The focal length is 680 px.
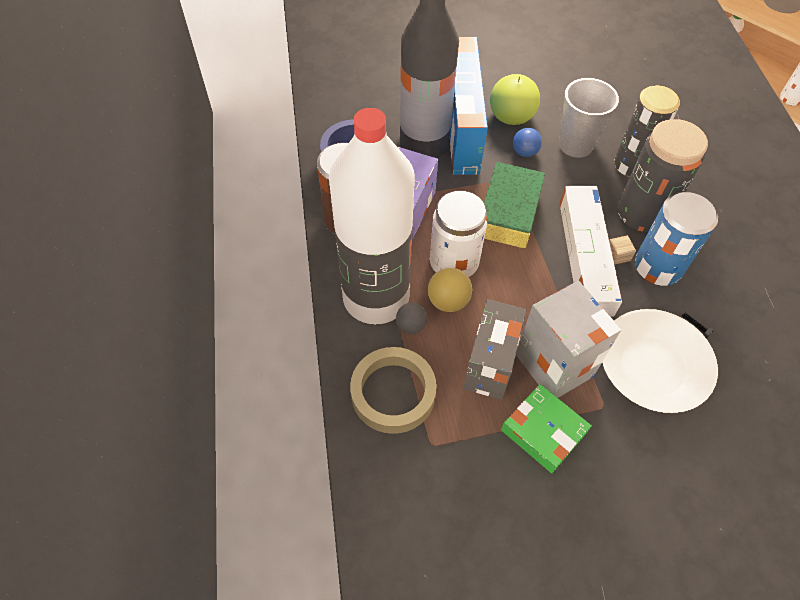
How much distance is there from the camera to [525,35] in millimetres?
1181

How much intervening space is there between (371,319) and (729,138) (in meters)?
0.644

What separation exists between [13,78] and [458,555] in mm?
672

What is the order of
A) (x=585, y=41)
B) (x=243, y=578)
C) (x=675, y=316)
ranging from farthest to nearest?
(x=243, y=578) > (x=585, y=41) > (x=675, y=316)

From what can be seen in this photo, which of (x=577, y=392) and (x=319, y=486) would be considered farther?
(x=319, y=486)

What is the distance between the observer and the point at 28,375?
2.087 feet

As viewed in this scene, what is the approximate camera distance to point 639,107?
920 millimetres

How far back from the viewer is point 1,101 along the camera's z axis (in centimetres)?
64.9

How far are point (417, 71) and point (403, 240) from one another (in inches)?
10.80

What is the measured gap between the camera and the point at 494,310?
2.622ft

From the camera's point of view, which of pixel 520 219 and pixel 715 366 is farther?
pixel 520 219

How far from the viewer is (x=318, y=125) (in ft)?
3.487

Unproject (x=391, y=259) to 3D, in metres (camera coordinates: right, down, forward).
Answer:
(-0.009, -0.045, 0.760)

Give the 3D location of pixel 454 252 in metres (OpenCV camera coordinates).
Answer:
(0.068, -0.060, 0.852)

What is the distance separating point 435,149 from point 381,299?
301 mm

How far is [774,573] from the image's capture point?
725 mm

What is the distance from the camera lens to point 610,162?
1.029 m
